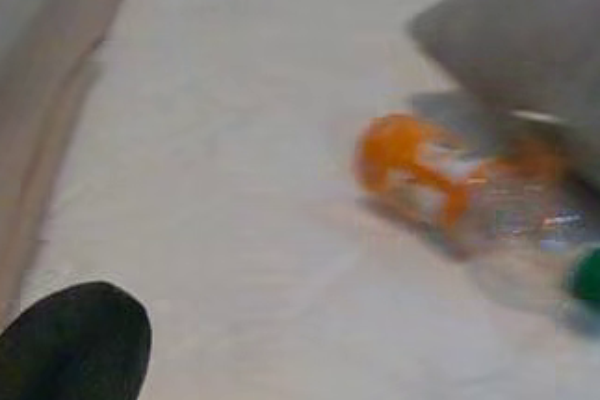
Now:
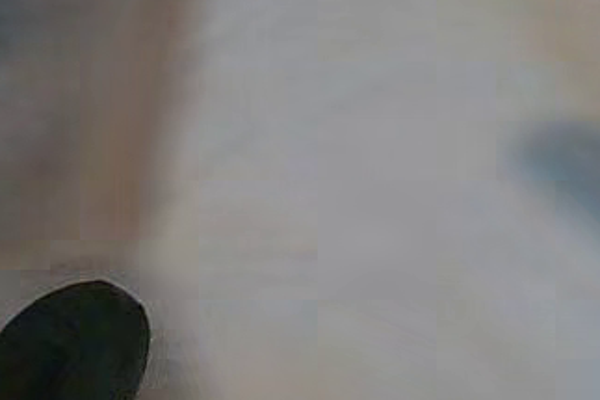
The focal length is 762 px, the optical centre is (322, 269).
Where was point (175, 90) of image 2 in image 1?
[59, 240]
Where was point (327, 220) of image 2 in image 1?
[170, 324]
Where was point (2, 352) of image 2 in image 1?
on the gripper
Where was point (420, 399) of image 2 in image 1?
out of view
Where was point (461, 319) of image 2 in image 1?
[271, 386]
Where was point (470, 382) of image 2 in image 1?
out of view
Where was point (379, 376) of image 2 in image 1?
out of view
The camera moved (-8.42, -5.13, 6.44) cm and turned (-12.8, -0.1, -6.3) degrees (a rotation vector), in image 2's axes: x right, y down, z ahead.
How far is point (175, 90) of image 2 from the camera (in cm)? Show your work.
Same point in image 1: (59, 240)
Lens distortion: small
Without the rotation = (59, 240) rotated by (12.8, 0.1, 6.3) degrees = (65, 35)
Shift in x = 65 - 175 = -110 px
Pixels from centre = 65 - 322 = -257 px
Depth = (focal length * move right - pixels from centre * move ahead) / shift = (762 * (-8.42) - (-257) * 6.44) / (-110) = (-6416.04 - (-1655.08)) / (-110) = -4760.96 / (-110) = 43.3 cm
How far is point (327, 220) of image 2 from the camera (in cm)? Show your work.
Same point in image 1: (170, 324)
Lens distortion: small
Without the rotation = (170, 324) rotated by (12.8, 0.1, 6.3) degrees = (174, 136)
Shift in x = 174 - 327 = -153 px
Pixels from centre = 174 - 322 = -148 px
Depth = (focal length * move right - pixels from centre * move ahead) / shift = (762 * (-8.42) - (-148) * 6.44) / (-153) = (-6416.04 - (-953.12)) / (-153) = -5462.92 / (-153) = 35.7 cm
